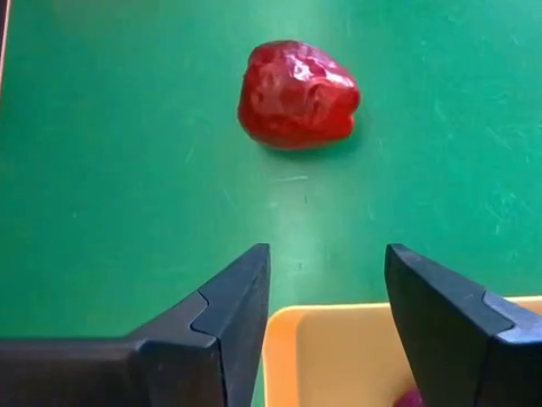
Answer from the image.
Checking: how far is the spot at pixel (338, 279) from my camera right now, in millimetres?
I'd say 272 millimetres.
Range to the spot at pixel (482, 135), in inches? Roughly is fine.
About 10 inches from the camera.
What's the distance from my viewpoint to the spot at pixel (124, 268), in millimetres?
315 millimetres, roughly.
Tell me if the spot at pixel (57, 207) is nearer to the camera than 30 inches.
Yes.
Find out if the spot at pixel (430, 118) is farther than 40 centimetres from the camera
No.
